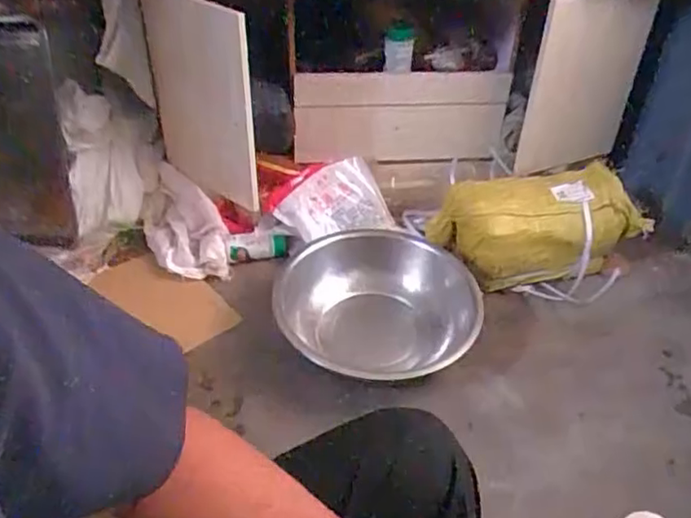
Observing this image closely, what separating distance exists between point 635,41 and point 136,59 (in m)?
1.09

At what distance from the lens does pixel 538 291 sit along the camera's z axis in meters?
1.31

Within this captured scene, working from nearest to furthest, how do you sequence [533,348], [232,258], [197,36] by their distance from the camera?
1. [197,36]
2. [533,348]
3. [232,258]

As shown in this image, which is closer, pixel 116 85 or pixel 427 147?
pixel 116 85

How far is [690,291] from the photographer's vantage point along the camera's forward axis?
1.34 meters

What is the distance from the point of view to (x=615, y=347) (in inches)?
47.80

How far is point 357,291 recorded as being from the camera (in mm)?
1234

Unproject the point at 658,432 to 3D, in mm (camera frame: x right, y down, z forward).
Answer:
(529, 293, 1059)

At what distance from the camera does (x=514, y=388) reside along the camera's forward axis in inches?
43.95

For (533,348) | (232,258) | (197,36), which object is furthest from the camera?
(232,258)

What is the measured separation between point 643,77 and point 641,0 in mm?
283

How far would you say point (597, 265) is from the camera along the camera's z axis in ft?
4.32

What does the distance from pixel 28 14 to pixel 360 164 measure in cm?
69.6

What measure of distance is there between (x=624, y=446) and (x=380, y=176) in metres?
0.77

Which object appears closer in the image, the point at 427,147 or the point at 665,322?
the point at 665,322

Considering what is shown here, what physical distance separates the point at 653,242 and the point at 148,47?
3.820 feet

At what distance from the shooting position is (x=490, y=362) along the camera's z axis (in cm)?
115.2

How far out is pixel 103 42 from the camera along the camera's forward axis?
3.820 ft

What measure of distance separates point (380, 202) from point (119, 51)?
0.60 metres

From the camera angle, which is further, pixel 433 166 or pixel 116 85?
pixel 433 166

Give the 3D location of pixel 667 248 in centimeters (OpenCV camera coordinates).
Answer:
(74.4, -2.4, 144.8)

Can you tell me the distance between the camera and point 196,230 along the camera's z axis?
4.258 feet

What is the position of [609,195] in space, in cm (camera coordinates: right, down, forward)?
(55.3, -13.2, 131.3)
